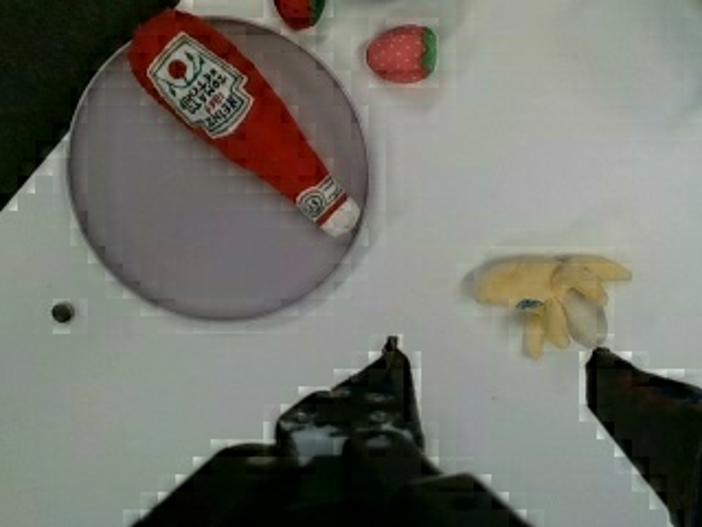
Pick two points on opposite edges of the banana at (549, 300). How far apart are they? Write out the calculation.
True size: about 7.7 cm
Opposite edges: (549, 255), (549, 343)
Size in the image = 343 - 255 = 88 px
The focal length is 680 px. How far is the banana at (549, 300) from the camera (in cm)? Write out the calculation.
Distance from the camera = focal length * true size / size in the image = 680 * 7.7 / 88 = 59.5 cm
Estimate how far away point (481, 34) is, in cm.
60.7
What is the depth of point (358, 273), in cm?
59.4
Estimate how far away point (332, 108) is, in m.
0.592
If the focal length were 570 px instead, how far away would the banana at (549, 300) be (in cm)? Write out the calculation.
Distance from the camera = focal length * true size / size in the image = 570 * 7.7 / 88 = 49.9 cm
